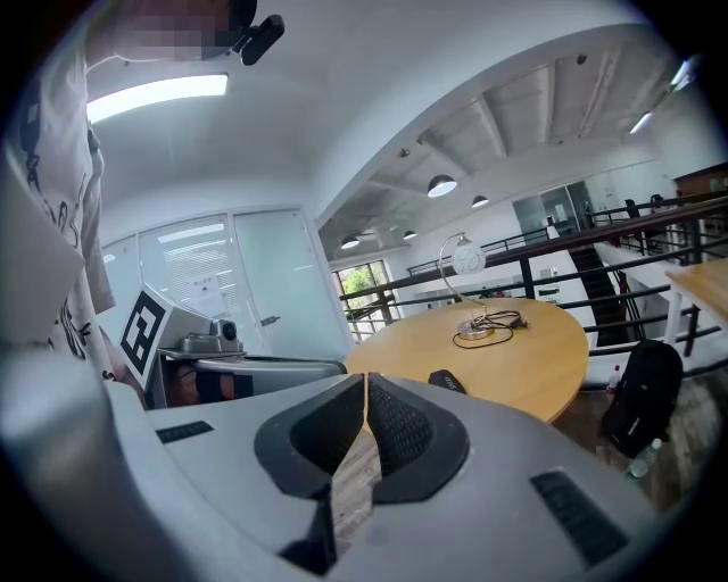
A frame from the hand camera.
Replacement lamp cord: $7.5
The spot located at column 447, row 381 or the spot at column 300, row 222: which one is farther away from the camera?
the spot at column 300, row 222
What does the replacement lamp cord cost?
$7.5
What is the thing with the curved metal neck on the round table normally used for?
It is a lamp, used for giving light.
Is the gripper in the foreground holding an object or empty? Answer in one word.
Empty
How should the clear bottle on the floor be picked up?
Grip gently, keep it upright.
